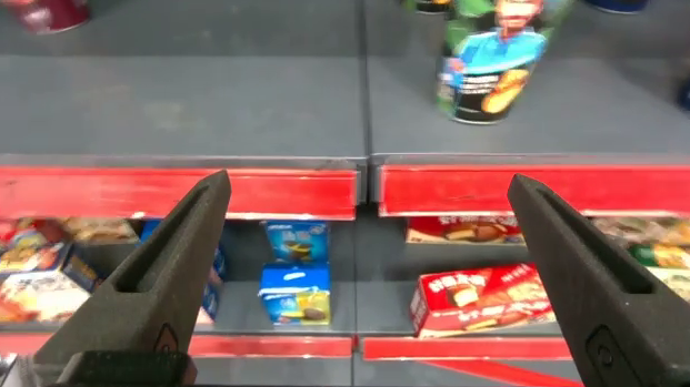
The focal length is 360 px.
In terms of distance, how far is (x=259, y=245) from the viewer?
0.625 metres

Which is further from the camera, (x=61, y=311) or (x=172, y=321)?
(x=61, y=311)

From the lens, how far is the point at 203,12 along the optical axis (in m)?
0.399

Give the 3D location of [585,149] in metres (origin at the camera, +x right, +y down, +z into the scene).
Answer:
(0.167, -0.031, 0.252)

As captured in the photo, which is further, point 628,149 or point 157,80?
point 157,80

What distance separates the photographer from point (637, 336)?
0.220 ft

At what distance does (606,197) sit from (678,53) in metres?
0.183

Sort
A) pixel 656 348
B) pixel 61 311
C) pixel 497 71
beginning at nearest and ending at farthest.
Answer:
pixel 656 348 < pixel 497 71 < pixel 61 311

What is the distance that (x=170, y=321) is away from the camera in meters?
0.079

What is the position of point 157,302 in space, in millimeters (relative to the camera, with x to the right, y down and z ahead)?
(-38, 22, 74)

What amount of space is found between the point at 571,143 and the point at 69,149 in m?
0.364

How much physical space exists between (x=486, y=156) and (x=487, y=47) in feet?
0.234

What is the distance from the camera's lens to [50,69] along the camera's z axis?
32.9 centimetres

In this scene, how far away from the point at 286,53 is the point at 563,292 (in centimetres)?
32.7

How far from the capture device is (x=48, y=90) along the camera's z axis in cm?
31.1

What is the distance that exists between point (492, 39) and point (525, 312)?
1.309 ft

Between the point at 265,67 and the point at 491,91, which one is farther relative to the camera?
the point at 265,67

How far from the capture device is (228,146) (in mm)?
272

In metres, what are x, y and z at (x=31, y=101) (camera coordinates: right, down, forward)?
(-0.258, -0.076, 0.301)

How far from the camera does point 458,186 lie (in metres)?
0.254

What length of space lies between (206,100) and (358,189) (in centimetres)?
15.4

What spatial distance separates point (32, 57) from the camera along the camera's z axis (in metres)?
0.340

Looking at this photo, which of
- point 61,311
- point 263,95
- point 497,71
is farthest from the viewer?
point 61,311
